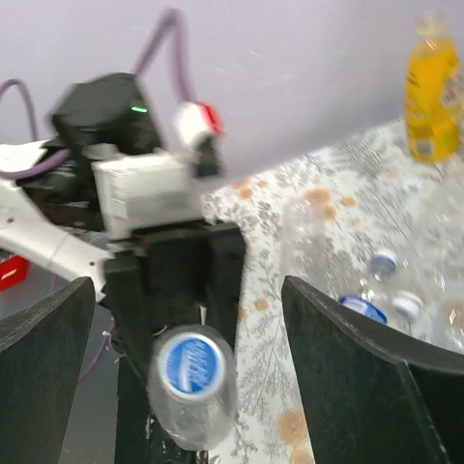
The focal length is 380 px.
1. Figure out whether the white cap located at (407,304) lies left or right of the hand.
right
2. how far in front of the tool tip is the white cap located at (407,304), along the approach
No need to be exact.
approximately 14 centimetres
